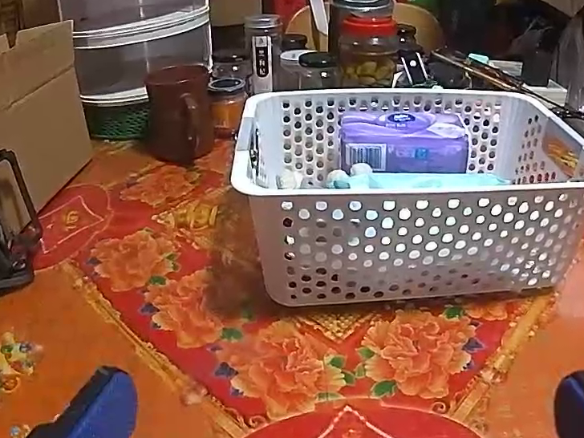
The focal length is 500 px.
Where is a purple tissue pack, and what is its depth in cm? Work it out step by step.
Position in the image: (403, 143)
Opposite edges: (339, 140), (470, 142)
Span in the image = √((470 − 339)² + (142 − 140)²) = 131 px
Physical span ≈ 13.0 cm
Distance = focal length × physical span ÷ span in the image = 500 × 13.0 ÷ 131 = 49.6 cm
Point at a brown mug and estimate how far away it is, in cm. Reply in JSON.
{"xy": [181, 111], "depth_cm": 62.4}
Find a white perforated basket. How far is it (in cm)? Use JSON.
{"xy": [423, 234], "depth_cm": 38.4}
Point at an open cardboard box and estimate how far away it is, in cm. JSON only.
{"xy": [2, 105], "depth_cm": 43.4}
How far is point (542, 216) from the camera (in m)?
0.386
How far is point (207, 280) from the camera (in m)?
0.472
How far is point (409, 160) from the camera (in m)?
0.481
